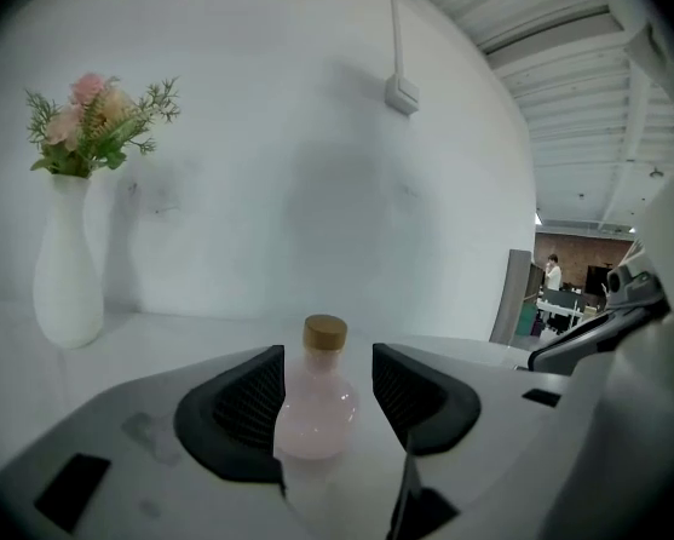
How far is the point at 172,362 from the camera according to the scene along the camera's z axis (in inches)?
6.10

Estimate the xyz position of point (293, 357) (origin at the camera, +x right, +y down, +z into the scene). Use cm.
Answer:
(-5.8, 11.9, 23.2)

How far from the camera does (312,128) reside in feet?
0.961

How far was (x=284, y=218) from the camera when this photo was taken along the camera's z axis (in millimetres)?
307

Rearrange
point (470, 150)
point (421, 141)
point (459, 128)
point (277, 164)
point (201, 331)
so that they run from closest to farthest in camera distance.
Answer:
point (201, 331) → point (277, 164) → point (421, 141) → point (459, 128) → point (470, 150)

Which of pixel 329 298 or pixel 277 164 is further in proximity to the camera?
pixel 329 298

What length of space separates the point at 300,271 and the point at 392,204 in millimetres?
263

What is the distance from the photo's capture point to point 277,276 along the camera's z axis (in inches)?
12.56

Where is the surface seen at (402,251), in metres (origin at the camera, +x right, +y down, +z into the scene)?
(0.163, -0.045, 0.440)

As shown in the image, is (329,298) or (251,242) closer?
(251,242)

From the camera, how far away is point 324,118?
11.71 inches

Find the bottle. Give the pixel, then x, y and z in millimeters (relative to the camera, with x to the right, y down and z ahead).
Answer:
(317,402), at (-12, 91, 111)

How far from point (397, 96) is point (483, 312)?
3.149ft

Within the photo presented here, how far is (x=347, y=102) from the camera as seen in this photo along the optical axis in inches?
12.18

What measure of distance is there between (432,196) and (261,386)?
56.0cm

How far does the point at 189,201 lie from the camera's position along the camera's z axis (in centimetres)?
23.1

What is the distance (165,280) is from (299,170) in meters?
0.305

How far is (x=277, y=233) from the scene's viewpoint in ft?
1.002
